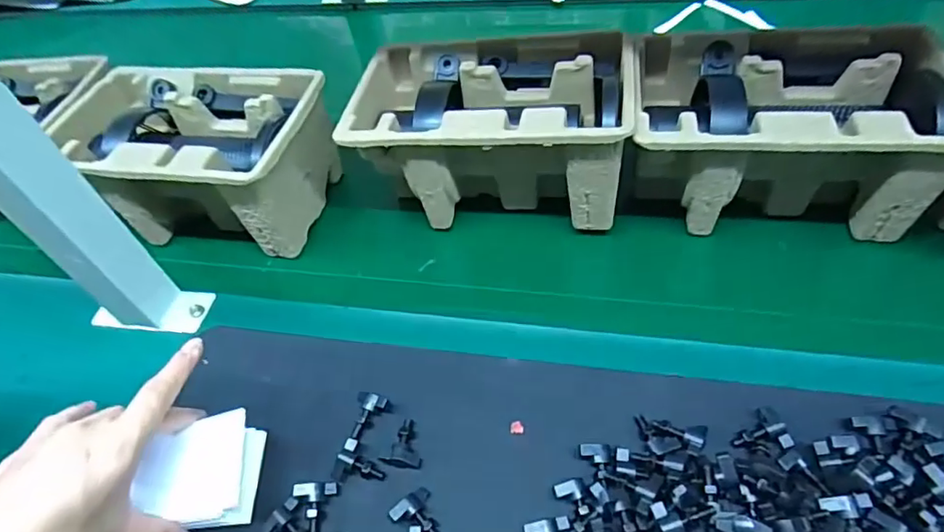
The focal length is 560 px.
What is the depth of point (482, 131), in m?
0.433
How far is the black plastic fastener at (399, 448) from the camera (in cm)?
37.0
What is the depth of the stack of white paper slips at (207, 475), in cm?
35.6
